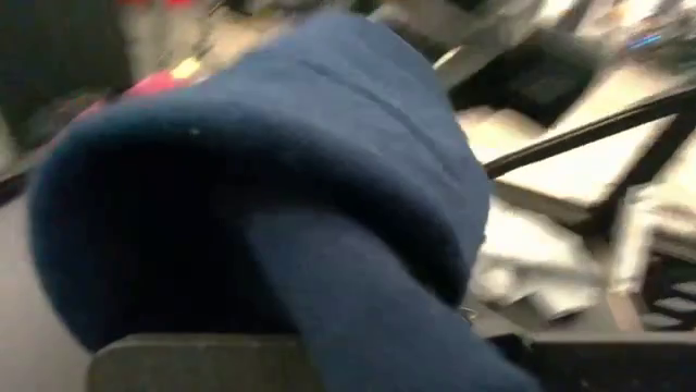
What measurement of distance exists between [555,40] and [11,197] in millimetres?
521

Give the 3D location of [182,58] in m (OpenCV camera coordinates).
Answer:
(-1.428, -1.191, 2.957)

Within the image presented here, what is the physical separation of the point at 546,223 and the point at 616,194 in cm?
10.0

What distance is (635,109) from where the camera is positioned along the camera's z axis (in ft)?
1.465

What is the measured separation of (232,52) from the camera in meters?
3.160

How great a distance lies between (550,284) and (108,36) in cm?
180.1

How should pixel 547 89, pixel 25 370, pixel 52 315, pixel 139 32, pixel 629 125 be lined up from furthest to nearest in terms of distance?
pixel 139 32 → pixel 629 125 → pixel 52 315 → pixel 25 370 → pixel 547 89

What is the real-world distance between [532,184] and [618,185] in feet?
0.444

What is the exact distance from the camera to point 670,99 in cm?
42.9

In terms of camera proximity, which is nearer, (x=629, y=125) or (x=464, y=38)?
(x=464, y=38)

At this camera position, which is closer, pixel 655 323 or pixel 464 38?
pixel 464 38

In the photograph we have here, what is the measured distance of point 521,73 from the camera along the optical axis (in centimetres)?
17.9

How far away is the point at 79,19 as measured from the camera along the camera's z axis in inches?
53.04

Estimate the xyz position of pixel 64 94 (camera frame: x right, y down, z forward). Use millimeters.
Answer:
(-1155, -423, 1406)

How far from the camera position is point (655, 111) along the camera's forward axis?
1.441ft

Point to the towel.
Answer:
(283, 207)

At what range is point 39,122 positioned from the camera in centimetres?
130.0

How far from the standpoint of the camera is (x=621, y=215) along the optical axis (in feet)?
1.643
